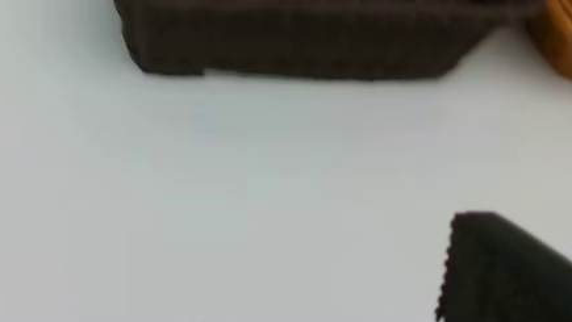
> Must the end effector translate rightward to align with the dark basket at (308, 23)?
Yes.
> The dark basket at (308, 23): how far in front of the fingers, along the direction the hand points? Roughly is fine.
37 cm.
